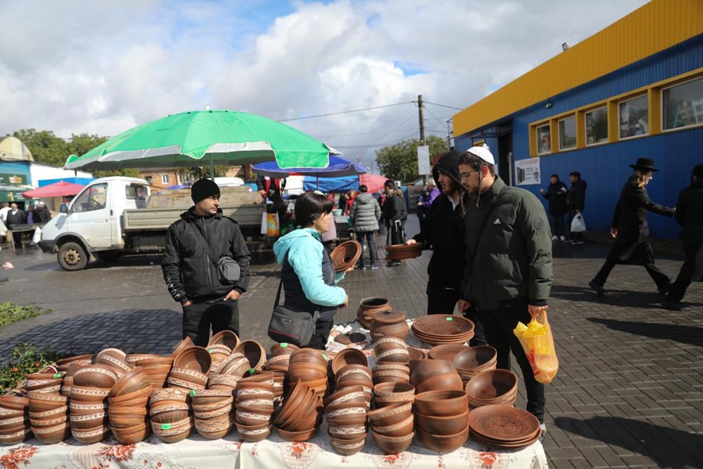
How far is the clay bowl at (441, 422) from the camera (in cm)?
202.5
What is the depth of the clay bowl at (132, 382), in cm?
228.9
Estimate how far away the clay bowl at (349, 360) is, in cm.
274.8
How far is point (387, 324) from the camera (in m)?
3.115
